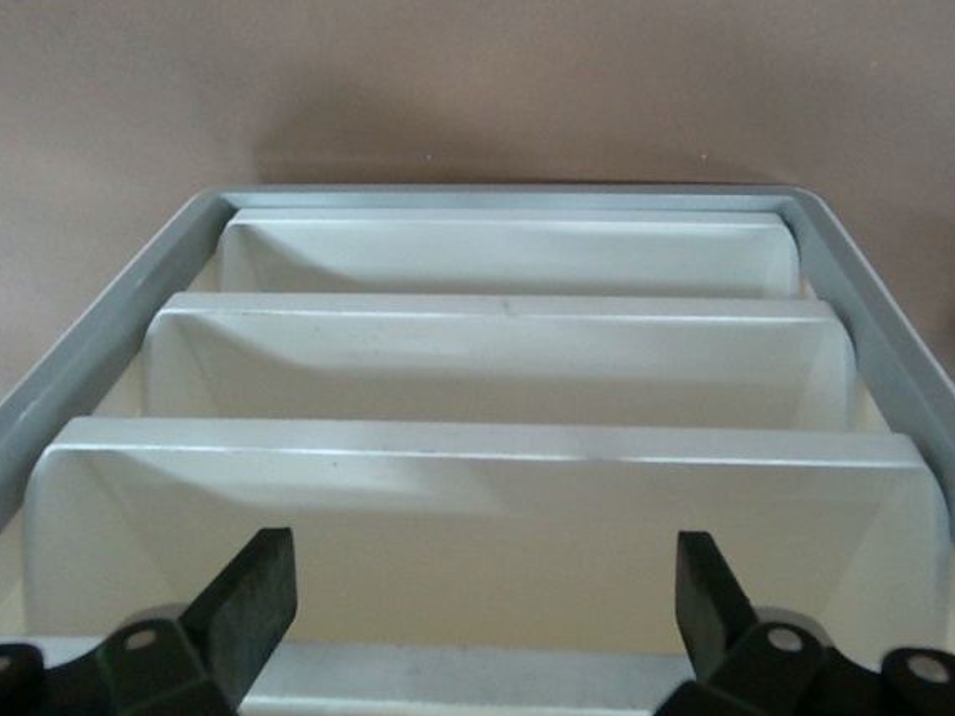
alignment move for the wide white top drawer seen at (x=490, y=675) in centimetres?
right 0.2 cm / down 1.0 cm
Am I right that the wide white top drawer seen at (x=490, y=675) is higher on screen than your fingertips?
no
